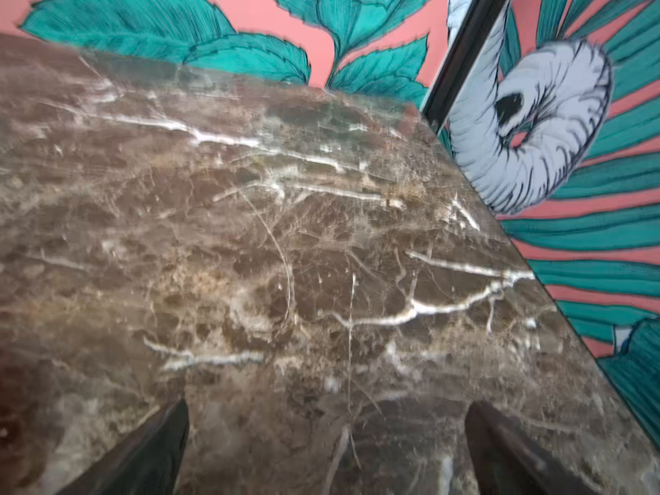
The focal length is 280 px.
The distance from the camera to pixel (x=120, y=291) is 15.2 centimeters.
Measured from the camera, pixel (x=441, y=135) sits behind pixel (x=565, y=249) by 16.5 centimeters.
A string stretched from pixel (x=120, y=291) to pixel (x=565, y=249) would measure 38.3 centimeters.
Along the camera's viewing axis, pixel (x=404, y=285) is 20.0 centimeters out.
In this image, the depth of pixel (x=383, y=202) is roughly 25.4 centimeters.
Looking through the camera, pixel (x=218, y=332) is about 15.0 centimeters away.
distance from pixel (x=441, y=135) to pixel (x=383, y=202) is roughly 27.1 centimeters
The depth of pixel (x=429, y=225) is 25.0 centimeters.
